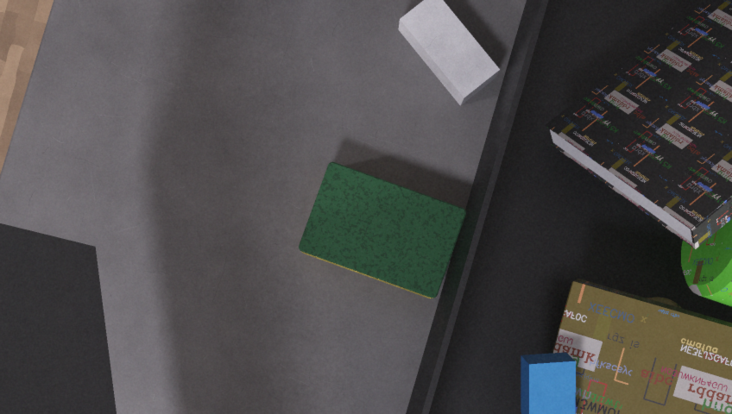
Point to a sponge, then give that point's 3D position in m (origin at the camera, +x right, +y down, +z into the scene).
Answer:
[382,230], at (0.013, 0.018, 0.900)

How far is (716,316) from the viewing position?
932 millimetres

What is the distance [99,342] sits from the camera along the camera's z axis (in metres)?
0.787

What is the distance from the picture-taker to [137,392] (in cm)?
92.9

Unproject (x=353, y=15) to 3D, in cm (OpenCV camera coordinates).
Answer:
(-1.0, -15.6, 95.6)

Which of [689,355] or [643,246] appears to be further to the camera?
[643,246]

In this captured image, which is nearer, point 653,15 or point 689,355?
point 689,355

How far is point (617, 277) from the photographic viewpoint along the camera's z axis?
935mm

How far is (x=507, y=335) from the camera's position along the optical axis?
36.63 inches

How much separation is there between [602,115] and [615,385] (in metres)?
0.195

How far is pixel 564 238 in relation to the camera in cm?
93.7

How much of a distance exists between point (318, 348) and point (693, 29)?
0.378 m

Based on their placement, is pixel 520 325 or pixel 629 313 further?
pixel 520 325

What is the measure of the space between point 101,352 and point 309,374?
7.78 inches

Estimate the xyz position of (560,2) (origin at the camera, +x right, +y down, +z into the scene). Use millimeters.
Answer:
(158, -166, 954)

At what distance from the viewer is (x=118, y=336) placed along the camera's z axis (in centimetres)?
93.3

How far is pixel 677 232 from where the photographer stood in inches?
31.50

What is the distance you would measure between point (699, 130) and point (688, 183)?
0.047m
